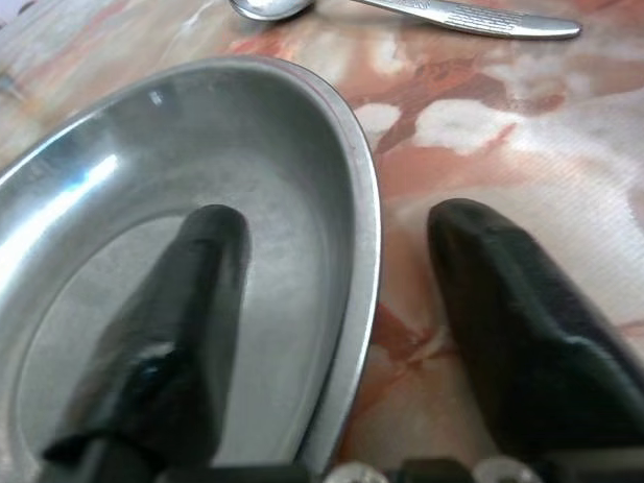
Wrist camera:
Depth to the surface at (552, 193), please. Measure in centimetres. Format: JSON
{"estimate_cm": 10.6}
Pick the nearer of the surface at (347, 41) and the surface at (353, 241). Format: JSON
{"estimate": "surface at (353, 241)"}
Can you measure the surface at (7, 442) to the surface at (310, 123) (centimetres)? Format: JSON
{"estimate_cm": 13.7}
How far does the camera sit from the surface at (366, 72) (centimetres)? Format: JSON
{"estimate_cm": 16.3}
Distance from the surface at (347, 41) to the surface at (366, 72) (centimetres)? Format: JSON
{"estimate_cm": 2.9}
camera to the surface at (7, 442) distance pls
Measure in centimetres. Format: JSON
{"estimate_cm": 13.1}
